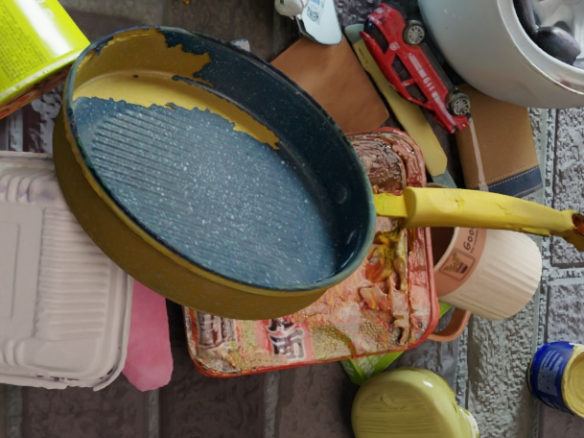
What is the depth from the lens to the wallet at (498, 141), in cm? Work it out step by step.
Edge pixels: (470, 86), (489, 191)
True size across the line of sight ≈ 9.5 cm
Apparent size = √((489 - 470)² + (191 - 86)²) = 107 px
Focal length ≈ 880 px
Depth = focal length × true size / apparent size = 880 × 9.5 / 107 = 78.1 cm
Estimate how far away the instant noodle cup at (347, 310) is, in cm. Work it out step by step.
Edge pixels: (182, 313), (440, 313)
True size across the line of sight ≈ 18.9 cm
Apparent size = 440 - 182 = 258 px
Depth = focal length × true size / apparent size = 880 × 18.9 / 258 = 64.5 cm
